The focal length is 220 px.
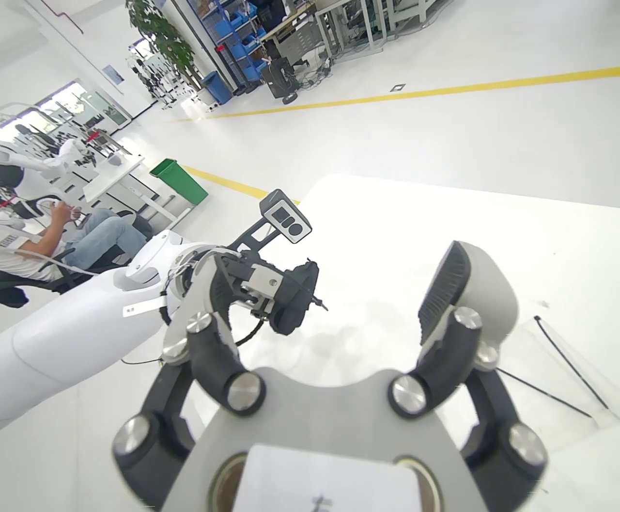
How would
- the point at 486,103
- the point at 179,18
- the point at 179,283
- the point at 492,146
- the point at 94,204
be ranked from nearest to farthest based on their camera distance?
the point at 179,283
the point at 492,146
the point at 486,103
the point at 94,204
the point at 179,18

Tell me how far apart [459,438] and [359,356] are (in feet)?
0.448

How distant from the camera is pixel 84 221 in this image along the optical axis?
5.934 ft

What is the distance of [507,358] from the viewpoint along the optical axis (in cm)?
26.1

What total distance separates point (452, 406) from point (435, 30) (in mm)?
3771

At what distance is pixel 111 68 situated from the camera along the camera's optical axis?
4474 millimetres

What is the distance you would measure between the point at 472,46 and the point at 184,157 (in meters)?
4.234

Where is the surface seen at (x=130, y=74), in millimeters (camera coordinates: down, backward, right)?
(-3577, -4684, -4308)

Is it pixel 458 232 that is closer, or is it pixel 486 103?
pixel 458 232

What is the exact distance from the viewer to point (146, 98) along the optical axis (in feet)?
16.380

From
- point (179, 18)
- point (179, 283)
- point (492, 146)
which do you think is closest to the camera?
point (179, 283)

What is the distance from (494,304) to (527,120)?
1.860 metres

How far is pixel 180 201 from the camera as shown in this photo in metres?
2.675

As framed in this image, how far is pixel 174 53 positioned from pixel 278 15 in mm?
2300

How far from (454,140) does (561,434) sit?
65.20 inches

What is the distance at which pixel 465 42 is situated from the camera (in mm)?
2141

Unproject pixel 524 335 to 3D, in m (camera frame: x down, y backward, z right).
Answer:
(0.118, -0.268, 0.243)

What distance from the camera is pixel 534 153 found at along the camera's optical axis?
1177 mm

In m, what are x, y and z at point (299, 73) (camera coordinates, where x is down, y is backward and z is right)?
(-2.870, -3.723, -0.511)

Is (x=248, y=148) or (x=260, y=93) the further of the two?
(x=260, y=93)

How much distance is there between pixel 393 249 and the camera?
40.5 cm

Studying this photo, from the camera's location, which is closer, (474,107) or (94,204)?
(474,107)

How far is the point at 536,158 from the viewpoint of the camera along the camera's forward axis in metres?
1.155
